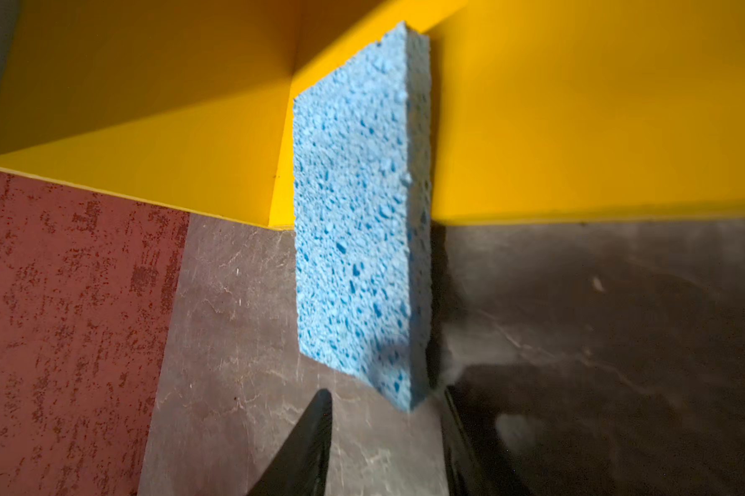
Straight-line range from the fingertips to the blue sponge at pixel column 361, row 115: ten centimetres.
